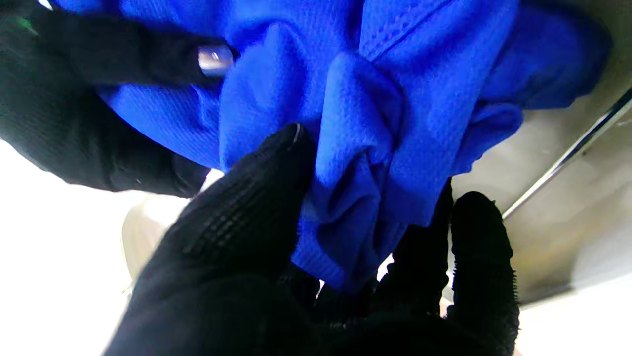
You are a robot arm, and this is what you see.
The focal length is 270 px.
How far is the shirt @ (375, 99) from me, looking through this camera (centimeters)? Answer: 8.5 cm
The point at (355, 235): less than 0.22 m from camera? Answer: yes
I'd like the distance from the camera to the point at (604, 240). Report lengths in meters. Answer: 0.138 m
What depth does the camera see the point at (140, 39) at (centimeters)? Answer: 10.5 cm
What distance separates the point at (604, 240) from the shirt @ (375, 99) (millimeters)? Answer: 153 mm
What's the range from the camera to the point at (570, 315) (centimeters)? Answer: 18.8 cm
